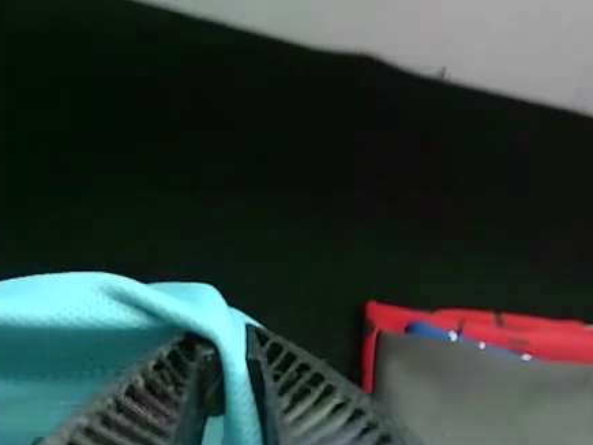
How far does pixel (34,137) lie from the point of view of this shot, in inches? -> It's 13.4 inches away.
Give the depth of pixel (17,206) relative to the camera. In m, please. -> Somewhere near 0.324 metres.
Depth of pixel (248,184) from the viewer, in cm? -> About 36.0 centimetres from the camera.
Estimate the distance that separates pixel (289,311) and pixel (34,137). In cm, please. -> I'd say 17.2 centimetres.
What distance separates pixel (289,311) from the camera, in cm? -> Close to 33.7 centimetres.
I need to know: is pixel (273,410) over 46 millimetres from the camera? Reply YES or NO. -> YES.
